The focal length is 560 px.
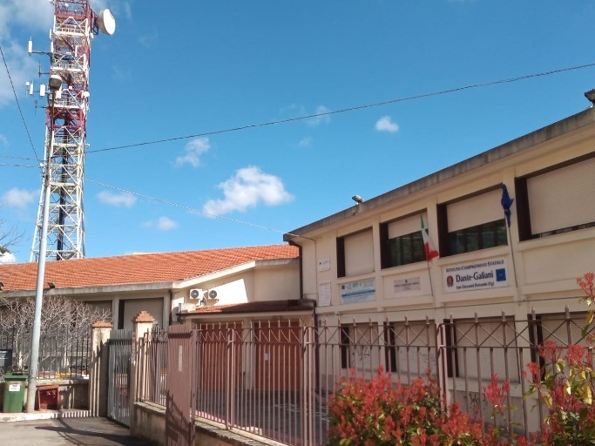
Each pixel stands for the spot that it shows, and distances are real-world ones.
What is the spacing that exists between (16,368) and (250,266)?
338 inches

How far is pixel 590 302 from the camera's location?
3275 mm

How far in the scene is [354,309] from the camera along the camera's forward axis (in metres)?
16.1

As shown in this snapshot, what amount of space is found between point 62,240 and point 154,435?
4026 centimetres

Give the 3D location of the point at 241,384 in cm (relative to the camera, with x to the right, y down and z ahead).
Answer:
(-73, 213, 734)

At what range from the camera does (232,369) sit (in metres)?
7.58

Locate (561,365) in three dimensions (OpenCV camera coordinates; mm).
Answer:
(1479, 798, 3119)

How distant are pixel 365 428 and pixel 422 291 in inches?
365

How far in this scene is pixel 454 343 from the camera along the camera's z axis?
479 cm

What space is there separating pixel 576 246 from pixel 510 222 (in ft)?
4.85

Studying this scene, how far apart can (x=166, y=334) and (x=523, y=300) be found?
6714 mm

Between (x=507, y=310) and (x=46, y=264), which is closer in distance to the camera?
(x=507, y=310)

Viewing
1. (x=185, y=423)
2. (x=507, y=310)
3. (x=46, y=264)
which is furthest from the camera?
(x=46, y=264)

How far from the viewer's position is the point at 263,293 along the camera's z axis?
21878 millimetres

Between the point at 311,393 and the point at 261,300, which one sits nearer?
the point at 311,393

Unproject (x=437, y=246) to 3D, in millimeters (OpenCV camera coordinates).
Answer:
(3293, 565, 13119)

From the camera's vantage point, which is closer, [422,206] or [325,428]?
[325,428]

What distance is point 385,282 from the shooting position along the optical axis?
15.0m

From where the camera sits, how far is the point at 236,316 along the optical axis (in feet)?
62.3

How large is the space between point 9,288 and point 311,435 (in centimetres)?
2082

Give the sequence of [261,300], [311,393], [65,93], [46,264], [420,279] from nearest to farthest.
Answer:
[311,393]
[420,279]
[261,300]
[46,264]
[65,93]

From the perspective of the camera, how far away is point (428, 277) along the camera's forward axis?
43.9 ft

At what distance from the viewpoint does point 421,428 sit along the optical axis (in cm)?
413
